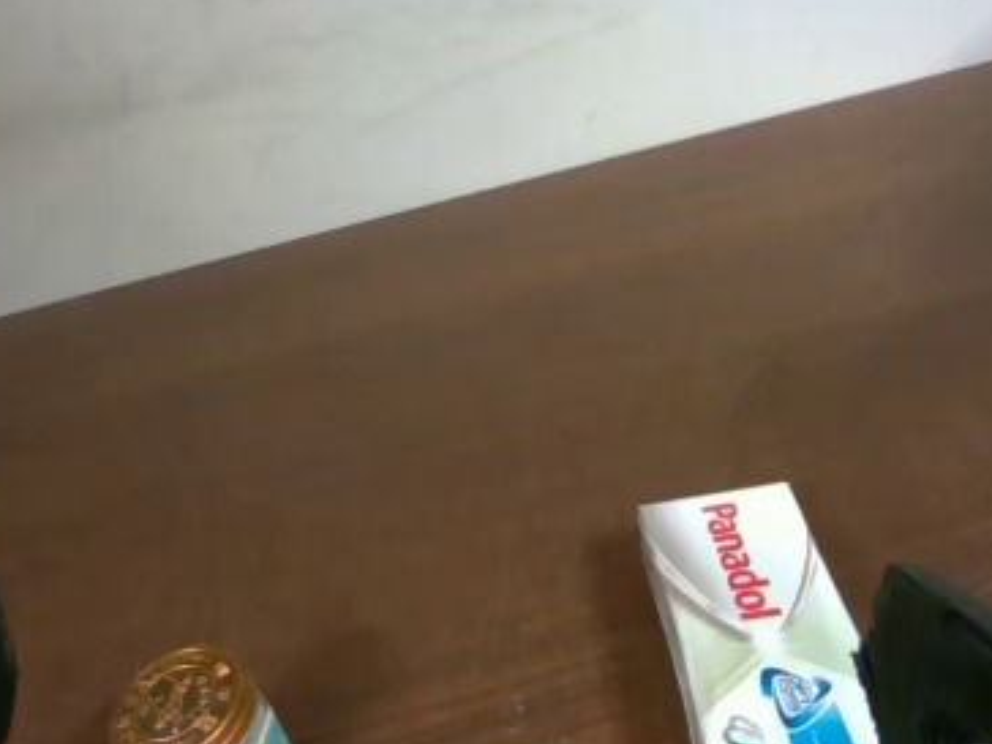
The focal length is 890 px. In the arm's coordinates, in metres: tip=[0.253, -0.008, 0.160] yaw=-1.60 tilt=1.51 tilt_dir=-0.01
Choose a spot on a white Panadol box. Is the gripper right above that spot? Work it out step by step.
White Panadol box: at (756, 617)
Going straight down, the gripper lands: below the picture
Error right in the picture ≈ 0.058 m
Error up in the picture ≈ 0.109 m
Picture right, in the arm's axes = (cos(yaw), sin(yaw)) = (cos(-1.60), sin(-1.60)) = (-0.029, -1.000)
Picture up, in the arm's axes = (-sin(yaw), cos(yaw)) = (1.000, -0.029)
Move = error right × picture right + error up × picture up = 0.058 × (-0.029, -1.000) + 0.109 × (1.000, -0.029) = (0.107, -0.061) m
New position = tip + move = (0.253, -0.008) + (0.107, -0.061) = (0.360, -0.069) m
Distance to move = √(0.107² + (-0.061)²) = 0.123 m
Lined up (within 0.02 m)? 0.123 ≥ 0.02, so no
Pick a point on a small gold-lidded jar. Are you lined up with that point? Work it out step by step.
Small gold-lidded jar: at (200, 739)
Going straight down, the gripper lands: below the picture
Error right in the picture ≈ -0.092 m
Error up in the picture ≈ 0.078 m
Picture right, in the arm's axes = (cos(yaw), sin(yaw)) = (cos(-1.60), sin(-1.60)) = (-0.029, -1.000)
Picture up, in the arm's axes = (-sin(yaw), cos(yaw)) = (1.000, -0.029)
Move = error right × picture right + error up × picture up = -0.092 × (-0.029, -1.000) + 0.078 × (1.000, -0.029) = (0.081, 0.090) m
New position = tip + move = (0.253, -0.008) + (0.081, 0.090) = (0.334, 0.082) m
Distance to move = √(0.081² + 0.090²) = 0.121 m
Lined up (within 0.02 m)? 0.121 ≥ 0.02, so no
